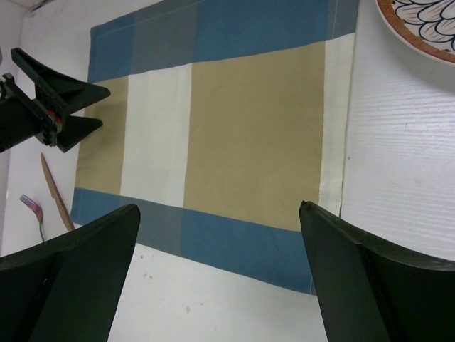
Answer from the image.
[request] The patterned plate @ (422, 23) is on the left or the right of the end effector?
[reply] Right.
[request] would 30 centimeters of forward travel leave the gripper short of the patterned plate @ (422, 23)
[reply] No.
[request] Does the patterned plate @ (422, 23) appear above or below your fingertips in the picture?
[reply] Above.
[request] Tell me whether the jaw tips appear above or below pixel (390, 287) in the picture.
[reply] Above.
